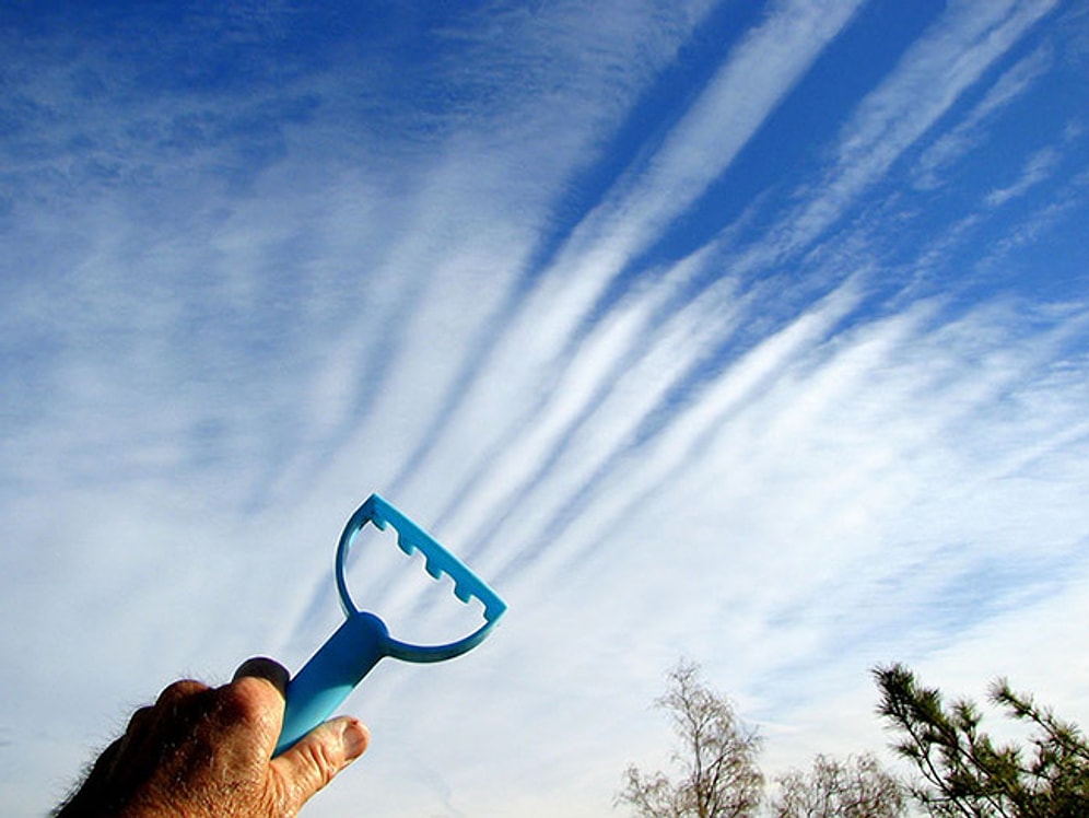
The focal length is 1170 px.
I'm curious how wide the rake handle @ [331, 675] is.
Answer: approx. 0.9 inches
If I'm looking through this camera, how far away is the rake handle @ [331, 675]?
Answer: approx. 19.6 inches
